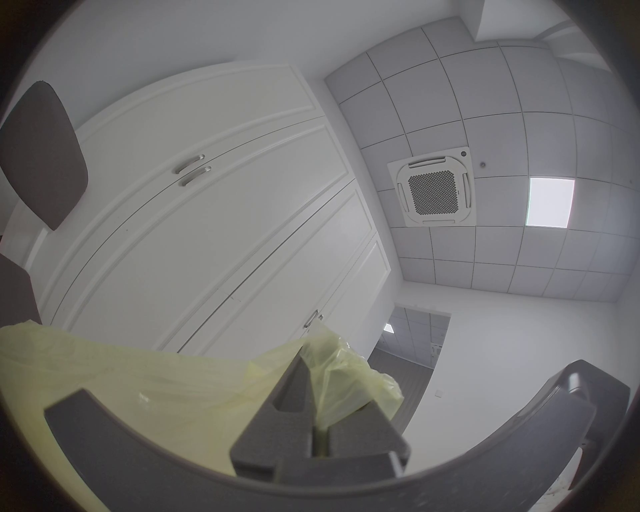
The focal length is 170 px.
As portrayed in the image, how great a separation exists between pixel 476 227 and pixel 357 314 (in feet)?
5.97

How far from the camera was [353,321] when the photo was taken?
105.4 centimetres

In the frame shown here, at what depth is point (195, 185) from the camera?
44.6cm

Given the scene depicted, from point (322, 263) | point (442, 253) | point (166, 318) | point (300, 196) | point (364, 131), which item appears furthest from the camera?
point (442, 253)

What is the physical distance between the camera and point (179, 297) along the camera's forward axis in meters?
0.44

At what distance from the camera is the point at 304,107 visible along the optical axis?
691 millimetres

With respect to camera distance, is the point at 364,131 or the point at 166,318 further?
the point at 364,131

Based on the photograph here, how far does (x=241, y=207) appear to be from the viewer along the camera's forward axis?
558 millimetres

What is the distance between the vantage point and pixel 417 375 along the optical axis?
4.98 metres

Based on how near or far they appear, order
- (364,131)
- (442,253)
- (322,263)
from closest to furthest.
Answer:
1. (322,263)
2. (364,131)
3. (442,253)

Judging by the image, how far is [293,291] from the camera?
733mm

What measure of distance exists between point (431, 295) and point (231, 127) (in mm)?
3198

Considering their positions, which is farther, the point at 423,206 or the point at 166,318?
the point at 423,206

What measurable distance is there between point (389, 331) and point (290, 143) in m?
5.58

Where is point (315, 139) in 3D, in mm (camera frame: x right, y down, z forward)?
(-22, -579, 755)

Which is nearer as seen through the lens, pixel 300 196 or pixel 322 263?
pixel 300 196

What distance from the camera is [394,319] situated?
422.8 cm

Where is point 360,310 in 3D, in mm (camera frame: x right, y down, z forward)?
(265, 353, 1093)

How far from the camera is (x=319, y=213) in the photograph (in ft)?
2.63

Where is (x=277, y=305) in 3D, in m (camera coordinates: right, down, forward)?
(-0.172, 0.199, 0.683)

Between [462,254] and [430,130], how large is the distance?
1.62m

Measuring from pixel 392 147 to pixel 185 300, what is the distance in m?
2.19

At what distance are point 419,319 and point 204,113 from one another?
460.1 cm
